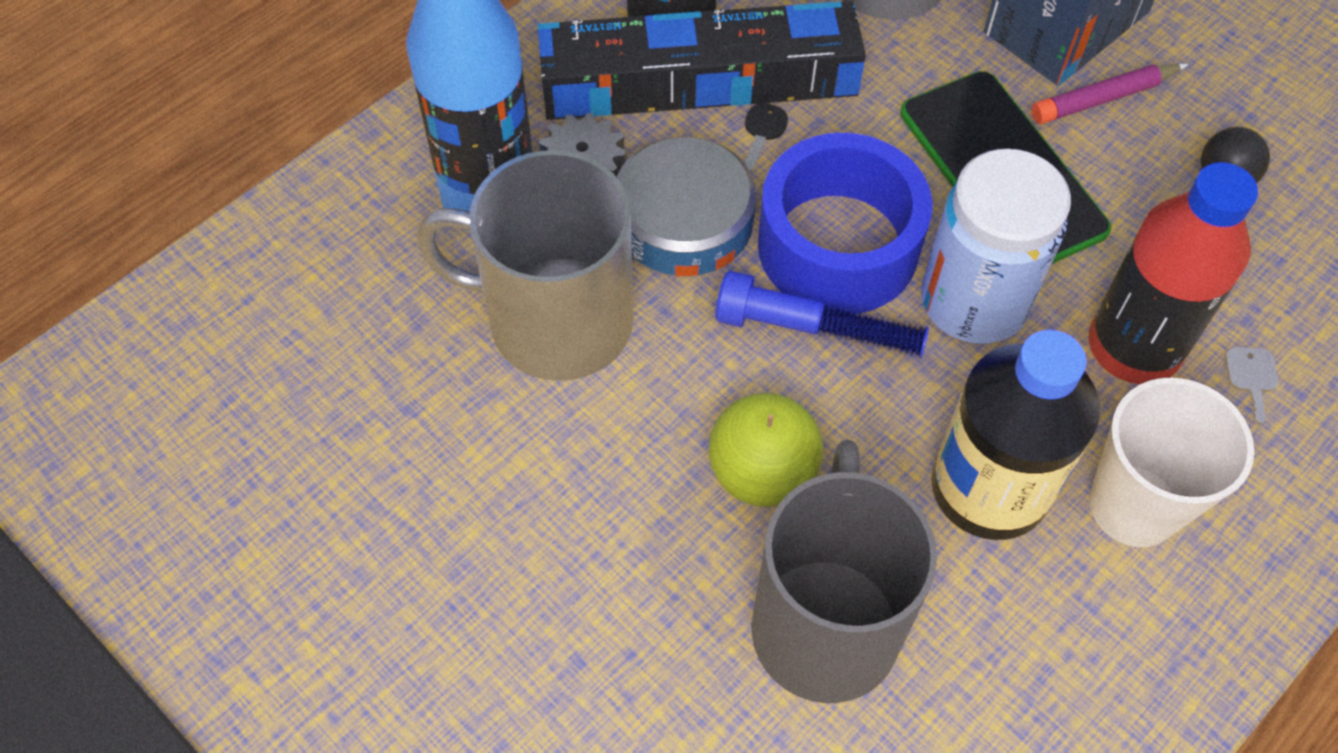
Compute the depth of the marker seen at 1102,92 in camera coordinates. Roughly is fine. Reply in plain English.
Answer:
Judging by eye, the marker seen at 1102,92 is 903 millimeters from the camera.
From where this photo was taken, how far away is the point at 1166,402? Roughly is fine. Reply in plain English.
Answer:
Relative to the camera, the point at 1166,402 sits at a depth of 733 millimeters.
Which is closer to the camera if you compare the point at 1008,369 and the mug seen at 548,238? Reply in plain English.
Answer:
Of the point at 1008,369 and the mug seen at 548,238, the shallower in depth is the point at 1008,369.
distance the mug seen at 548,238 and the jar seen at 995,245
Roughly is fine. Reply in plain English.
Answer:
Between the mug seen at 548,238 and the jar seen at 995,245, the distance is 258 millimeters.
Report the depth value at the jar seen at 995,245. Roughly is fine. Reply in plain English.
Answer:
The depth at the jar seen at 995,245 is 740 millimeters.
